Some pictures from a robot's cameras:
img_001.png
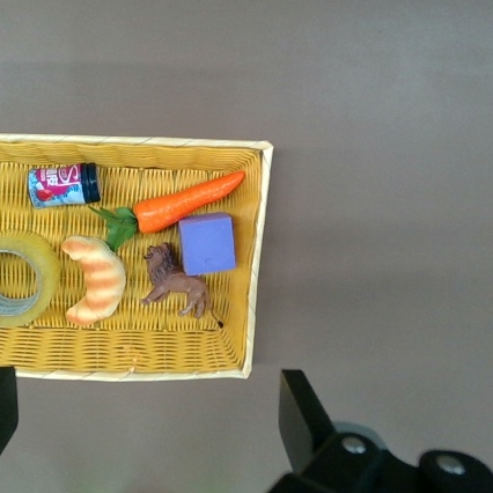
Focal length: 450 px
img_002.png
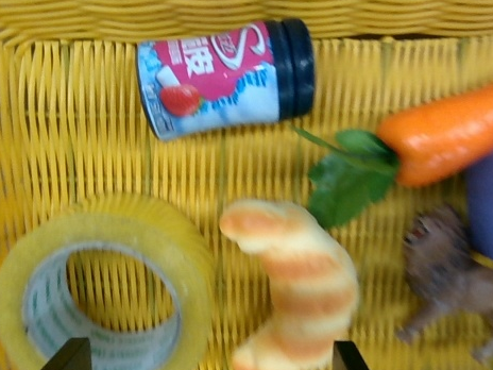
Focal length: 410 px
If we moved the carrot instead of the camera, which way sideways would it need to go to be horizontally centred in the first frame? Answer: right
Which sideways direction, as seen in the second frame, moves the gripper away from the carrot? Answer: left
